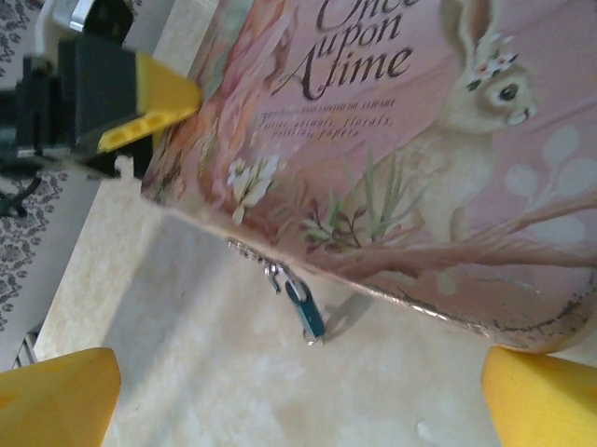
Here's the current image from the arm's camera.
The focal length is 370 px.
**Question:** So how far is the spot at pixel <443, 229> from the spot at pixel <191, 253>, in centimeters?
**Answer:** 28.3 centimeters

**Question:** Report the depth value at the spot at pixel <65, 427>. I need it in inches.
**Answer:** 2.9 inches

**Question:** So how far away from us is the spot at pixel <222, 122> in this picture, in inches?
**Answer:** 7.6 inches

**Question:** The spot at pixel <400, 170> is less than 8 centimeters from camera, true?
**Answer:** no

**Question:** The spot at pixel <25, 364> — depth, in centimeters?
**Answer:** 58.4 centimeters

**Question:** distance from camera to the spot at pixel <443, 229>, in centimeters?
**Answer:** 9.1 centimeters

